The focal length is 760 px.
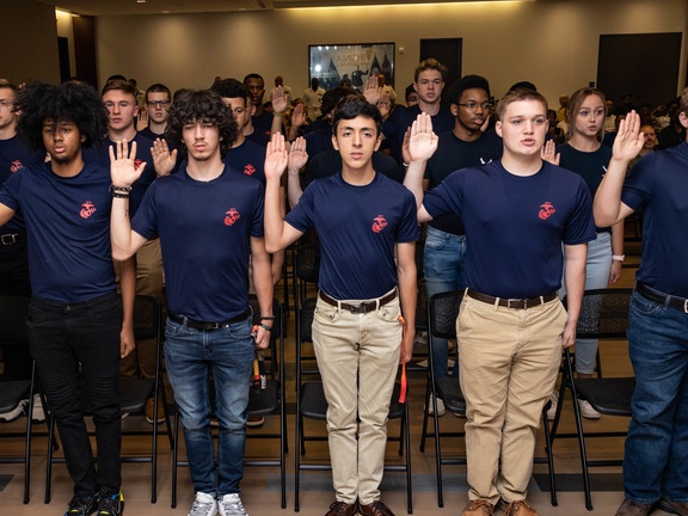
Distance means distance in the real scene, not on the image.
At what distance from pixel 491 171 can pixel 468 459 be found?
124cm

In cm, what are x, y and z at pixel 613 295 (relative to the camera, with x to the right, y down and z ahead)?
(131, 18, 385)

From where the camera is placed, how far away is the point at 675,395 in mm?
3281

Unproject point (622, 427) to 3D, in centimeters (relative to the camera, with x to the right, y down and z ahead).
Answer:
(156, 95, 444)

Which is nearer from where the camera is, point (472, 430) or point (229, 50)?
point (472, 430)

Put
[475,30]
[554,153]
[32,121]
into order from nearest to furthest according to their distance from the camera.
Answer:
[32,121], [554,153], [475,30]

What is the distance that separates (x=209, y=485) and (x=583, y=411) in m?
2.34

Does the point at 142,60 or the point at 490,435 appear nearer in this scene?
the point at 490,435

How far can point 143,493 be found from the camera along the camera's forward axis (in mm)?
3577

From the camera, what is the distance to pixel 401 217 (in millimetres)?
3049

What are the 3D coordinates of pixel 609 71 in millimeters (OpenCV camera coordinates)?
(6336, -4487, 18871)

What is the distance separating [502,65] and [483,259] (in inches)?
658

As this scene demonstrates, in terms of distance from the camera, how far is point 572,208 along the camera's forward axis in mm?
3066

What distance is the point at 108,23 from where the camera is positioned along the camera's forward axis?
727 inches

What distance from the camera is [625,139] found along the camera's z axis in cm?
314

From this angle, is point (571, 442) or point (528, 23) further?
point (528, 23)

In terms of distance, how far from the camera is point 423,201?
329cm

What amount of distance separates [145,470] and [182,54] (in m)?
16.3

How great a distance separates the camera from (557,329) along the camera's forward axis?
315 centimetres

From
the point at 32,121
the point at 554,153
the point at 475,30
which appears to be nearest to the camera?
the point at 32,121

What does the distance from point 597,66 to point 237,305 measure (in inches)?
698

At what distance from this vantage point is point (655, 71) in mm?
18831

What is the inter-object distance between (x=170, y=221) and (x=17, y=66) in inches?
486
